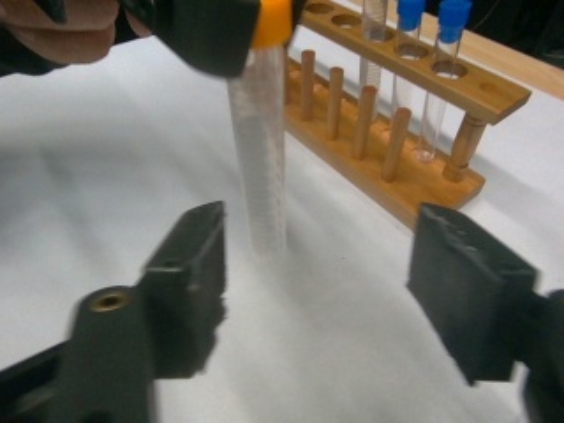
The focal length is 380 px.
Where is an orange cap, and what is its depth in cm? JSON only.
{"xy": [272, 32], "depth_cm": 10.2}
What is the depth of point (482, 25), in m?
1.333
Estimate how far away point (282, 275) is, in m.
0.240
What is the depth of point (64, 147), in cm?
32.6
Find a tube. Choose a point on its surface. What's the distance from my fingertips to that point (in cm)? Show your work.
Where the fingertips would meet: at (311, 240), depth ≈ 11.2 cm
Tube: at (258, 89), depth ≈ 11.2 cm
Forward = object depth - fingertip depth = 11.2 - 11.2 = 0.0 cm
Right of the fingertips ≈ -1.6 cm
Down from the fingertips ≈ -4.4 cm
Total distance = √(forward² + right² + down²) = √(0.0² + (-1.6)² + (-4.4)²) = 4.7 cm
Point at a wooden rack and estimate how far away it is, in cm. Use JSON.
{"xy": [365, 150], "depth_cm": 28.1}
